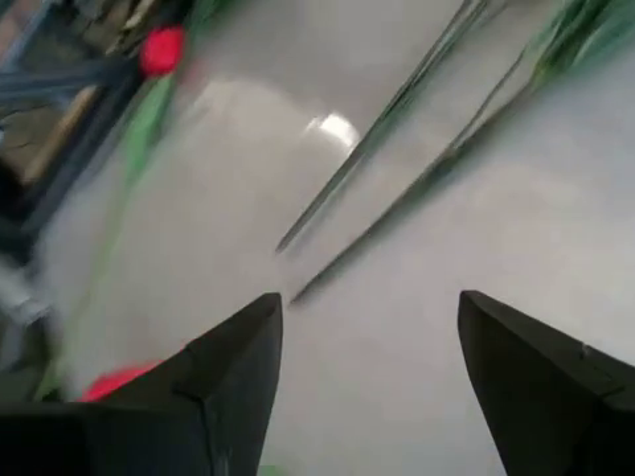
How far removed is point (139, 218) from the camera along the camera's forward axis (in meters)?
0.370

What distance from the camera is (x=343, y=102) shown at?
0.870 feet

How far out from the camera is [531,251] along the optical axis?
6.40 inches

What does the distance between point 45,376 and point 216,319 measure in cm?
20.6

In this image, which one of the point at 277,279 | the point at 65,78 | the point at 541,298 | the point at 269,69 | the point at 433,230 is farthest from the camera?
the point at 65,78

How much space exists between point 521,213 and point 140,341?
0.254 m

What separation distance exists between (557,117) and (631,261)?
0.070m

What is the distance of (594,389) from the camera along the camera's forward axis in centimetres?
5.9

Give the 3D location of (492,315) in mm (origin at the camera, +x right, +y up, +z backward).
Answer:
(37, -16, -88)

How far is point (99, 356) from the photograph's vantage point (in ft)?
1.062

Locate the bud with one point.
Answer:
(114, 384)

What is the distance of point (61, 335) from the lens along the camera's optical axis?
37.6 cm

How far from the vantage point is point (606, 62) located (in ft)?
0.566

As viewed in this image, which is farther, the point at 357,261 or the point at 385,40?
the point at 385,40

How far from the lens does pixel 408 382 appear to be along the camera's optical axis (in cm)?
17.3

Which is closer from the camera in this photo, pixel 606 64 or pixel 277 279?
pixel 606 64

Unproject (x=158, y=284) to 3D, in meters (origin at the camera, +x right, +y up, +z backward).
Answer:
(-0.114, -0.034, -0.314)

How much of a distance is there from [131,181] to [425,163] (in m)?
0.301
